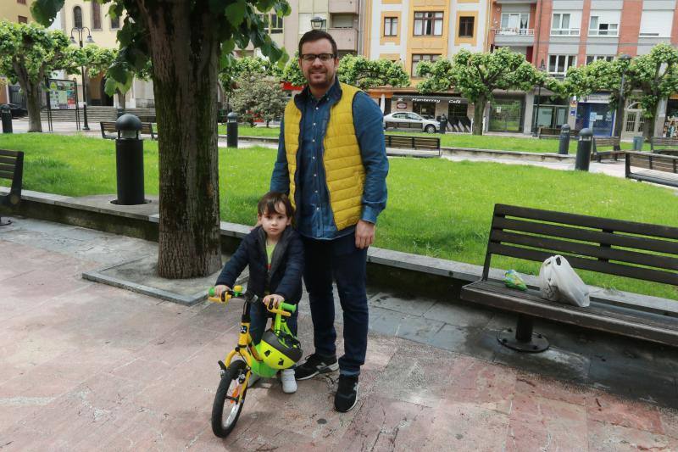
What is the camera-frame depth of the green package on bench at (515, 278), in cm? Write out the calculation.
Edges: (503, 281), (524, 281)
True size parallel to the image plane: about 14.9 cm
Apparent size = 524 - 503 = 21 px
Focal length: about 580 px
Distance = focal length * true size / apparent size = 580 * 14.9 / 21 = 411.5 cm
